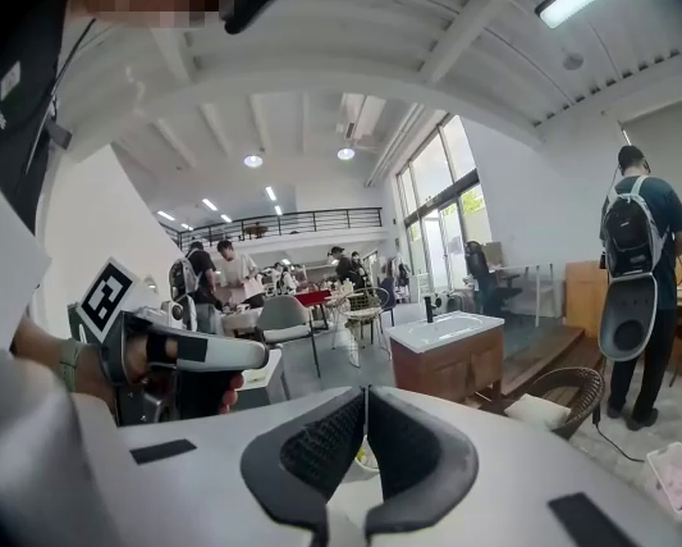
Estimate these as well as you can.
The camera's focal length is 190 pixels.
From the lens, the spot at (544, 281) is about 1.717 meters away.
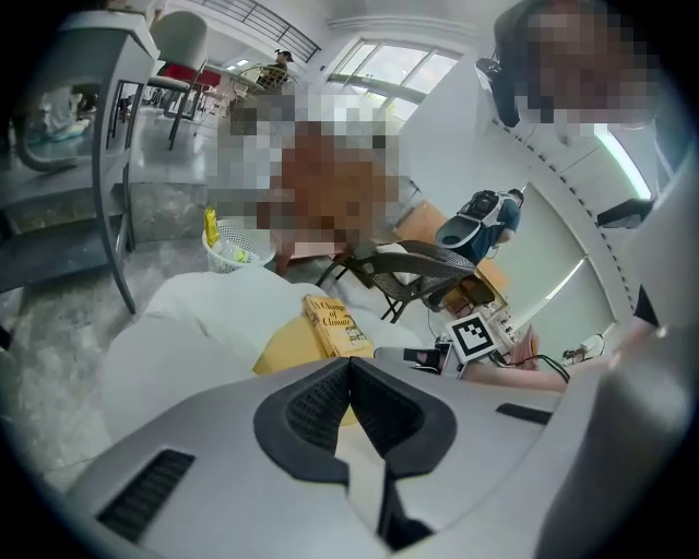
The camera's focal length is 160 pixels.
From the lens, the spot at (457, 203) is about 2.442 meters away.
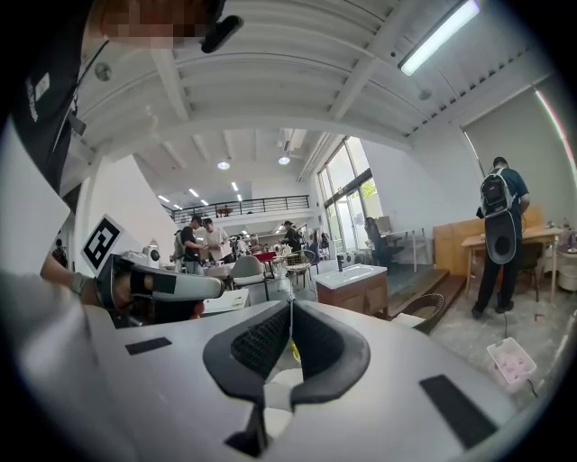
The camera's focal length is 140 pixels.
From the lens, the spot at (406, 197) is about 2.541 meters away.
